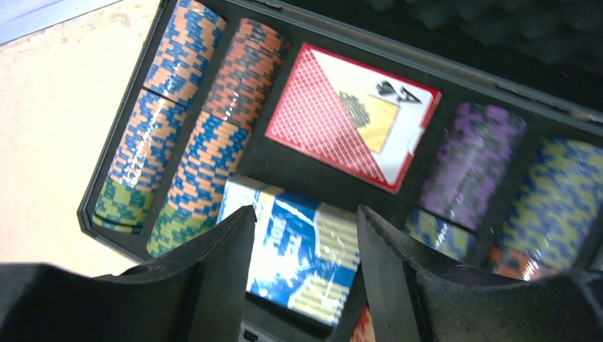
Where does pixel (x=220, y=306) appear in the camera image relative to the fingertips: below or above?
Below.
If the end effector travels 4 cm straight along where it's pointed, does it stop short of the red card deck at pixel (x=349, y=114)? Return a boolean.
True
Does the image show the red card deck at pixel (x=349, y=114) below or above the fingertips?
Above.
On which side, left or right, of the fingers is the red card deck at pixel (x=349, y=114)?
Right.
